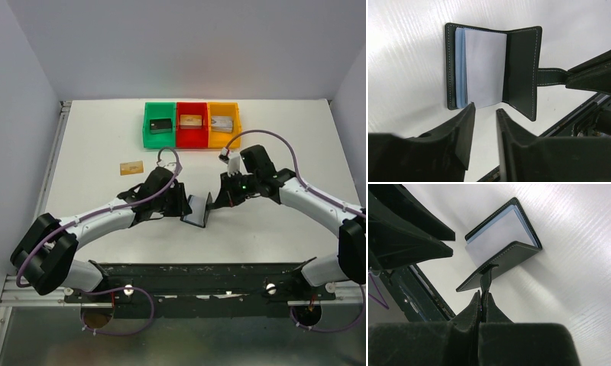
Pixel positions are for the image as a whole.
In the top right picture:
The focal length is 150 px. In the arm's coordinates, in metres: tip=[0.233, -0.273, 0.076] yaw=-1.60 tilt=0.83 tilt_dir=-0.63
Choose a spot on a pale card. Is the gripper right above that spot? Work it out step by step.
Pale card: pixel (484, 68)
Where the gripper would land: (466, 101)
Error right in the image ≈ 0.028 m
Error up in the image ≈ 0.040 m
Image right, in the arm's axes = (cos(yaw), sin(yaw)) = (cos(-1.60), sin(-1.60)) = (-0.029, -1.000)
Image up, in the arm's axes = (-sin(yaw), cos(yaw)) = (1.000, -0.029)
Move = error right × image right + error up × image up = 0.028 × (-0.029, -1.000) + 0.040 × (1.000, -0.029) = (0.039, -0.029) m
Target = tip + move = (0.233, -0.273) + (0.039, -0.029) = (0.272, -0.302) m
Distance to move = √(0.039² + (-0.029)²) = 0.049 m
Lined up (within 0.02 m)? 0.049 ≥ 0.02, so no
